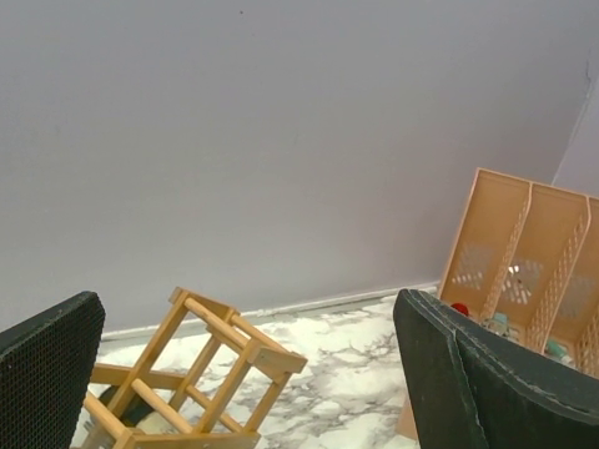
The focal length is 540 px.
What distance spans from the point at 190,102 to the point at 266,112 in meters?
0.107

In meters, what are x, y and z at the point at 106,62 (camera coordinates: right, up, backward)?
(-0.228, 0.191, -0.631)

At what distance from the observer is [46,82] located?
618 mm

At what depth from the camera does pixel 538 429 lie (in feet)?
0.242

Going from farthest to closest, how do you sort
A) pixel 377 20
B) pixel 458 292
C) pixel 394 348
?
1. pixel 458 292
2. pixel 394 348
3. pixel 377 20

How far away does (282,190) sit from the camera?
82.5 centimetres

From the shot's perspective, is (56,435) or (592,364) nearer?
(56,435)

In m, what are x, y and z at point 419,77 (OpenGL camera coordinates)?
(0.176, 0.215, -0.805)

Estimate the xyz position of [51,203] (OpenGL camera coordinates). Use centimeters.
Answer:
(-32.9, 2.7, -70.1)

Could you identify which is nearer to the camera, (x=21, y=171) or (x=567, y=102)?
(x=21, y=171)

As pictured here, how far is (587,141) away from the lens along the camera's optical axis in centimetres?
96.9

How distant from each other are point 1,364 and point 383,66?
0.744 metres

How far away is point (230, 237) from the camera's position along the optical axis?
83.7 cm

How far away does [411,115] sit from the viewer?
835mm

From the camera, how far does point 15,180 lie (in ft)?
2.188

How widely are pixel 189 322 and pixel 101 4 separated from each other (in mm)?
509

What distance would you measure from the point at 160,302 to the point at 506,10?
2.234 feet

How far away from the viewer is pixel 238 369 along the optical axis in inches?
21.01

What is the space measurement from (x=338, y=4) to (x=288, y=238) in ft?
1.192

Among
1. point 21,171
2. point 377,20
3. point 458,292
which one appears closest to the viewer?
point 21,171

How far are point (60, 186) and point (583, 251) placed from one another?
0.779 m

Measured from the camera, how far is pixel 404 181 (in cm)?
90.4
